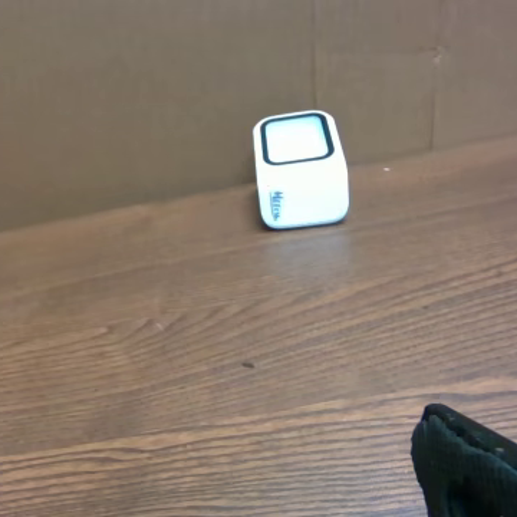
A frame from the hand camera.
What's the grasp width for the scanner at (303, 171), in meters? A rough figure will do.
0.09 m
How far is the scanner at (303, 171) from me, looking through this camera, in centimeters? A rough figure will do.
47 cm
